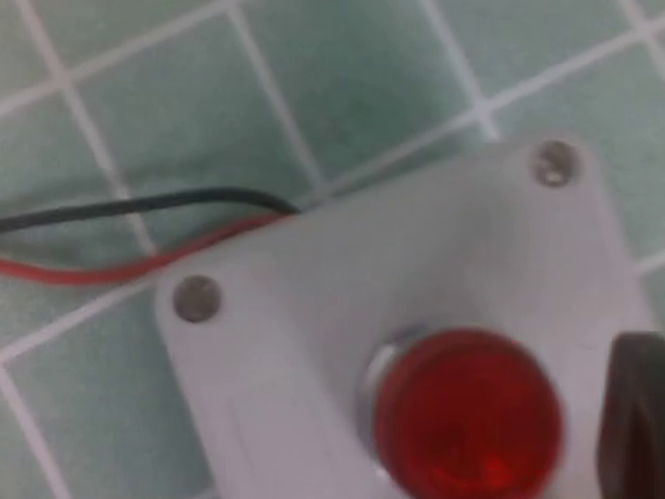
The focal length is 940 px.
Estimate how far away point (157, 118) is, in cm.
20.5
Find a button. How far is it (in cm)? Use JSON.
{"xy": [465, 419], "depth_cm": 12.7}
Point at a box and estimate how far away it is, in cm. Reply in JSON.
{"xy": [275, 358], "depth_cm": 14.2}
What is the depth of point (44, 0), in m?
0.205
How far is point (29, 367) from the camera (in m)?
0.201
